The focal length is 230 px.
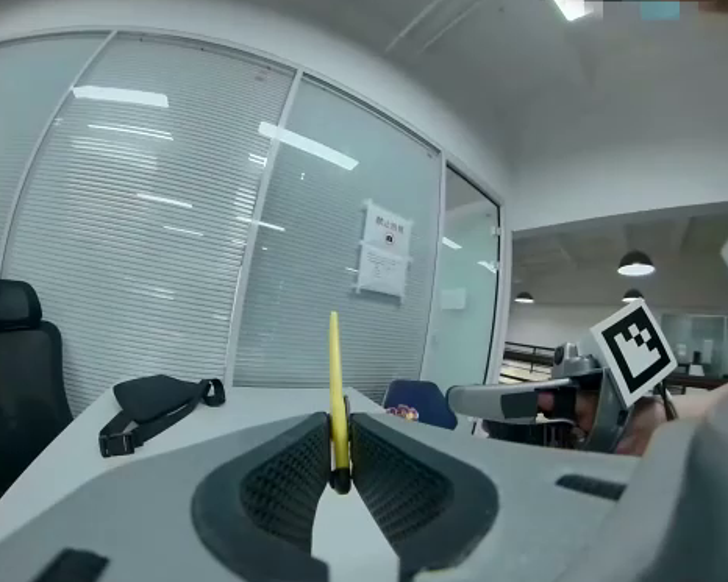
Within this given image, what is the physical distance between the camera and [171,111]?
662 millimetres

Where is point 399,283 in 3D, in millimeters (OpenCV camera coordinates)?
(192, -43, 1285)

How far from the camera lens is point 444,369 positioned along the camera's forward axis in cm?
159.9

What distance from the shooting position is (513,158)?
221.4 centimetres

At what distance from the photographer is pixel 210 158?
77.2cm

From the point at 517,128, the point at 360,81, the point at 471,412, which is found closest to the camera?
the point at 471,412

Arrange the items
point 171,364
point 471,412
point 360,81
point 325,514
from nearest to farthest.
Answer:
1. point 471,412
2. point 325,514
3. point 171,364
4. point 360,81

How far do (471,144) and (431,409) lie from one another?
6.890ft

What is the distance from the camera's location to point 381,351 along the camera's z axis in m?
1.230

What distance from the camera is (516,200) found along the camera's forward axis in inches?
83.78

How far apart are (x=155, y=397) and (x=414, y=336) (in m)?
1.250

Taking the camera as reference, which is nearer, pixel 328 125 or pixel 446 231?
pixel 328 125

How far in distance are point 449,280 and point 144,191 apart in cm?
174.6

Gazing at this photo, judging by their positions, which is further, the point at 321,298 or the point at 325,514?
the point at 321,298

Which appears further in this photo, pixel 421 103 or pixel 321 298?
pixel 421 103

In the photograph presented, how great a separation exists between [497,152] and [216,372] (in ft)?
9.676

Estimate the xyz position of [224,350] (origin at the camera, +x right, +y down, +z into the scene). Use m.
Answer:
(-0.539, 0.231, 0.799)

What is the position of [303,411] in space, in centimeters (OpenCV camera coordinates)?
(-19.9, 41.3, 72.8)

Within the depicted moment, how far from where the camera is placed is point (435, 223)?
1486 millimetres

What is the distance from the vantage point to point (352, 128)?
116.7 cm

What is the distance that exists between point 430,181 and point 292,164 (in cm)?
92.6

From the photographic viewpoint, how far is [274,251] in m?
0.933

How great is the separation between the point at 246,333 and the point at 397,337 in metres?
0.792
